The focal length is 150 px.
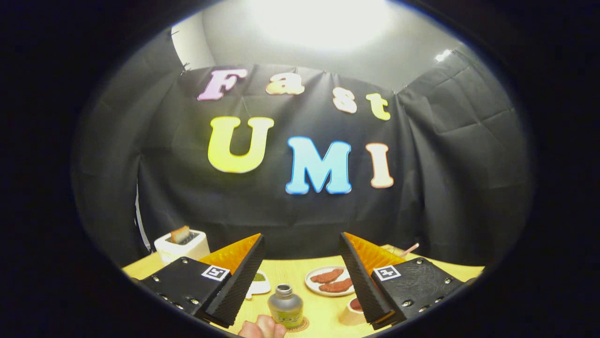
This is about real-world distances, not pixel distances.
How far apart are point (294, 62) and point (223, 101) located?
62.5cm

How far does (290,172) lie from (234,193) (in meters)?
0.25

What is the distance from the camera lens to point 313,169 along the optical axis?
0.67 m

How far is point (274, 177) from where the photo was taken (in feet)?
2.03

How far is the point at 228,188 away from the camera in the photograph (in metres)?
0.56

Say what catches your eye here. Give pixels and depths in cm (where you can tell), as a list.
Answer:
- plate [329,281]: 37.7 cm
- bottle [285,306]
- white toaster [182,245]
- table [323,307]
- coaster [301,326]
- cup [352,310]

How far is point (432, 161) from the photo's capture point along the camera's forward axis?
0.69 metres

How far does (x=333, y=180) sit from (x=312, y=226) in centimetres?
25.9

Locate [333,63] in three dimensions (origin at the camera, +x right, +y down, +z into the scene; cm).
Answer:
(22.8, -103.5, 90.6)

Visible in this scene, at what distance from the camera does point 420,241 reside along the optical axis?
643mm

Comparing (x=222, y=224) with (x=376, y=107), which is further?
(x=376, y=107)

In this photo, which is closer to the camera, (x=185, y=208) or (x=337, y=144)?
(x=185, y=208)

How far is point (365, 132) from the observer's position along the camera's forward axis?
815mm

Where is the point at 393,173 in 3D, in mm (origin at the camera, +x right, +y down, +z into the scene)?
(538, -7, 824)

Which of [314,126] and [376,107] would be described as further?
[376,107]

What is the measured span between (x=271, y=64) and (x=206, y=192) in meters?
0.96

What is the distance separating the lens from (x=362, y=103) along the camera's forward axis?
2.831ft

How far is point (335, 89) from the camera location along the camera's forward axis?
2.697 ft
